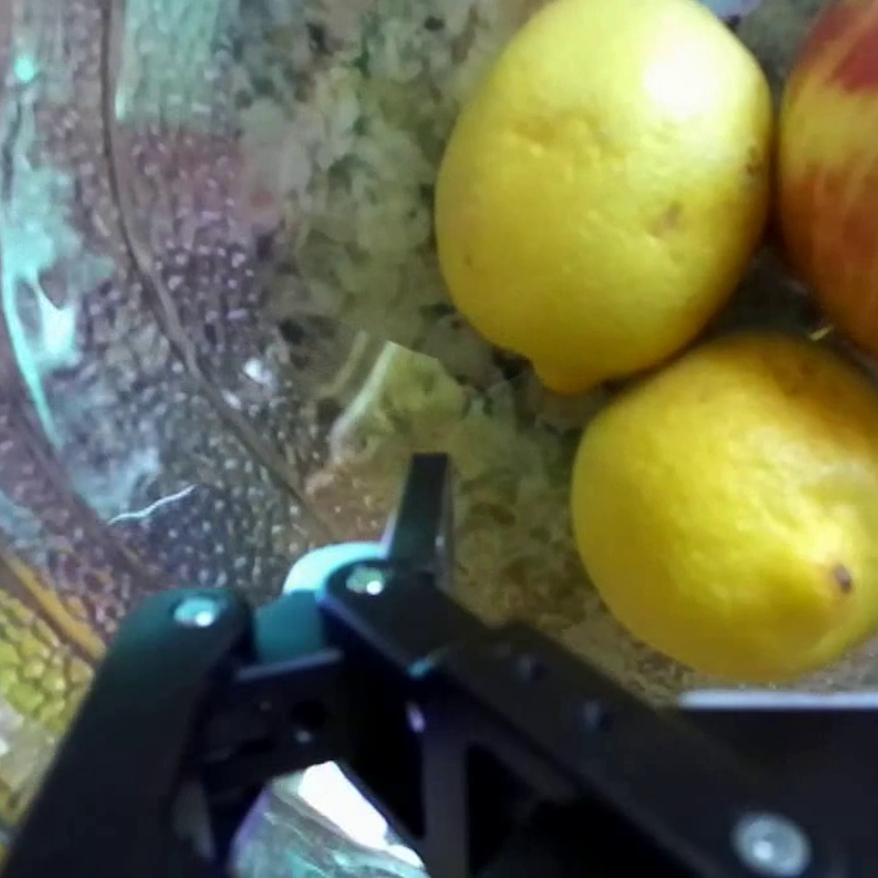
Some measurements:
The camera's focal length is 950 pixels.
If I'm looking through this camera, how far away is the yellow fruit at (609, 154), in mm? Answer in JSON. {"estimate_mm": 144}
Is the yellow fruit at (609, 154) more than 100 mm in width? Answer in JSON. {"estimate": false}
